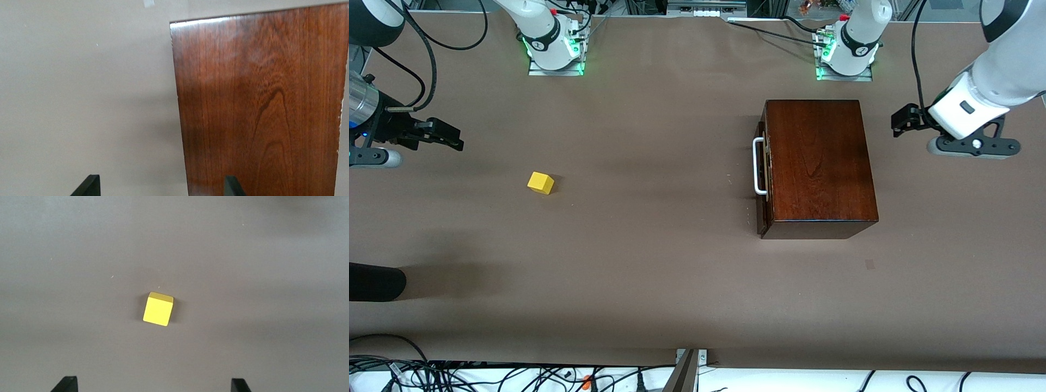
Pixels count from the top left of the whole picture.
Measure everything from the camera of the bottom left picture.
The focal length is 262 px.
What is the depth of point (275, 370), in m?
0.580
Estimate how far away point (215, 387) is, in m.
0.592
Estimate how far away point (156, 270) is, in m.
0.539
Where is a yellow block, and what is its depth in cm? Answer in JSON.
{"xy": [159, 308], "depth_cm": 50.8}
